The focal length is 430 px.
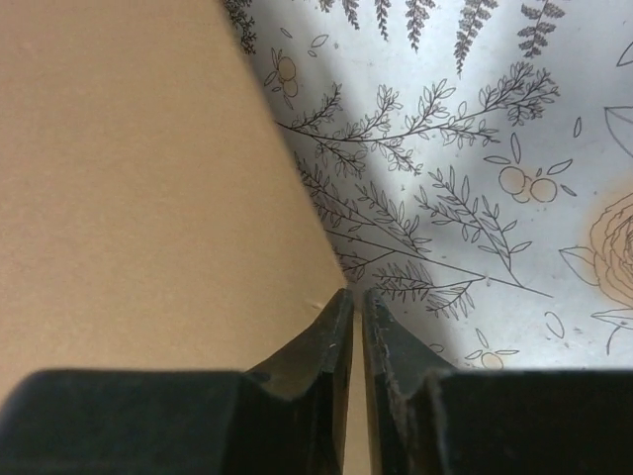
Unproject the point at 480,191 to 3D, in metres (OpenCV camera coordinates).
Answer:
(0.058, -0.016, 0.146)

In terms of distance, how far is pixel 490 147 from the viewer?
13.8 centimetres

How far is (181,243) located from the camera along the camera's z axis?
0.161 meters

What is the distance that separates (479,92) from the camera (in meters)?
0.134

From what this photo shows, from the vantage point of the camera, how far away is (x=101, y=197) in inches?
5.86

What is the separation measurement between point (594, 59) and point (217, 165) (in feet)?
0.438

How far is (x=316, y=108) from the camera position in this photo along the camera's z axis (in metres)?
0.181

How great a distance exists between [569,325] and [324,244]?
0.353 ft

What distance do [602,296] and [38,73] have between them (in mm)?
195

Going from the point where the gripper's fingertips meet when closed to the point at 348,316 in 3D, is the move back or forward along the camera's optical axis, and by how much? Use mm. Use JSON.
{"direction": "back", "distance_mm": 35}

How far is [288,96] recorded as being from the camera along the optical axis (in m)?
0.189

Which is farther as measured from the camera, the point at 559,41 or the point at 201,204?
the point at 201,204

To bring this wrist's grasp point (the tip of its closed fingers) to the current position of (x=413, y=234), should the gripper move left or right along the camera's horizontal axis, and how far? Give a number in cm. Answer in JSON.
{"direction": "right", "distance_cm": 2.5}

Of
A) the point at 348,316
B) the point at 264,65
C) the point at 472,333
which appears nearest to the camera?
the point at 348,316

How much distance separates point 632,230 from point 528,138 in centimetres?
4.1

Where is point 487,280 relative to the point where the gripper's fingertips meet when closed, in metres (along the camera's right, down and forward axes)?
(0.050, -0.004, 0.008)

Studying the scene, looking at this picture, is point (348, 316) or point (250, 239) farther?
point (250, 239)

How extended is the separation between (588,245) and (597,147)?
31 millimetres

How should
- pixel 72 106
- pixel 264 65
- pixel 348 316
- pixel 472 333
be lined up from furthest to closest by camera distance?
pixel 264 65 > pixel 472 333 > pixel 72 106 > pixel 348 316

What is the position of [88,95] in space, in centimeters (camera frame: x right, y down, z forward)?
(-7.6, -4.8, 15.1)

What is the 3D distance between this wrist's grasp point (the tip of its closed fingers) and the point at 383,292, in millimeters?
49

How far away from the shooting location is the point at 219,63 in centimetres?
18.4

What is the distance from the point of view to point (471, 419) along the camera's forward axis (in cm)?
3.0

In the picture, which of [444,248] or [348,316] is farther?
[444,248]

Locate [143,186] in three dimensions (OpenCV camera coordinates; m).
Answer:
(-0.060, -0.018, 0.157)

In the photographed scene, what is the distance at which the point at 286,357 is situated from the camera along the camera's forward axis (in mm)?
85

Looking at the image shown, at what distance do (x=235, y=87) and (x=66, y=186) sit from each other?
0.078 meters
